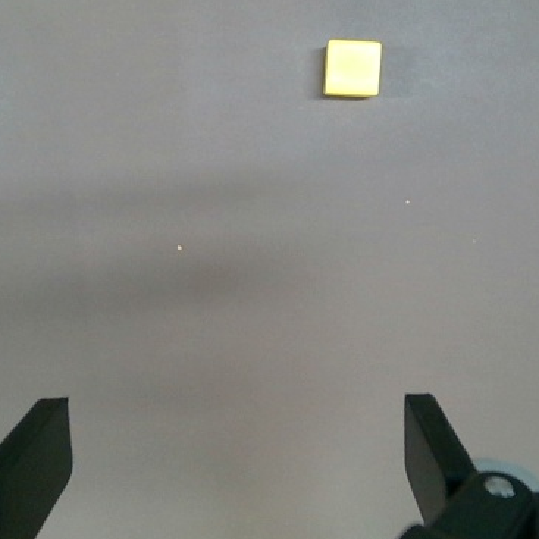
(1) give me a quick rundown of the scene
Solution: A wrist or gripper camera looks at a mostly empty, plain grey surface with a small yellow block near the top, right of centre. Dark gripper jaws show at the lower left and lower right, and nothing is held between them. A few tiny pale specks are scattered on the surface.
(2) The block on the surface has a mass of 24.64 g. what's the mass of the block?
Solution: 24.64 g
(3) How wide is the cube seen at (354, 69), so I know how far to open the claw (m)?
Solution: 0.053 m.
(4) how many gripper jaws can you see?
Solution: Two gripper jaws are visible.
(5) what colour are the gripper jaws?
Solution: Black
